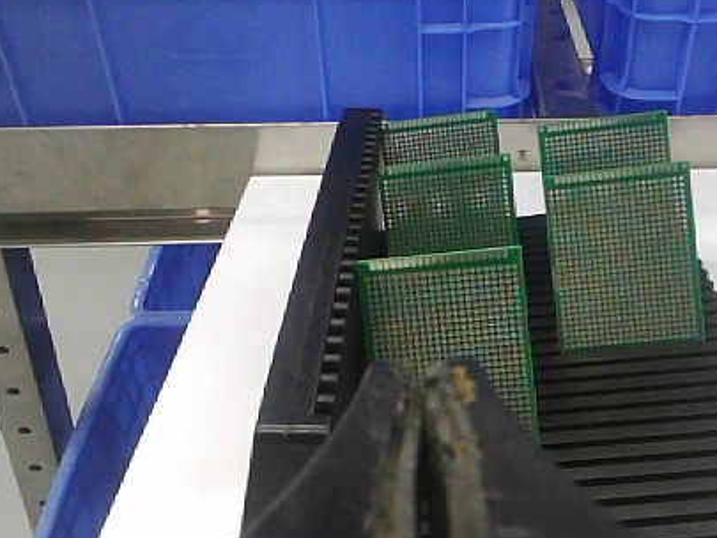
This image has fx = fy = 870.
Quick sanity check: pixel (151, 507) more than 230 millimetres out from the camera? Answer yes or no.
Yes.

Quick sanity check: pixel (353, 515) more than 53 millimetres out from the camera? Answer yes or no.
Yes.

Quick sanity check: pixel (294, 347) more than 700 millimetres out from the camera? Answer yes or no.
No.

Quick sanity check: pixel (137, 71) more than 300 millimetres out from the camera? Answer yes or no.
Yes.

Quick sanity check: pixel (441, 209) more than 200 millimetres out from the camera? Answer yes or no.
Yes.

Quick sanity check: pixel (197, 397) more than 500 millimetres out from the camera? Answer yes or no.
No.

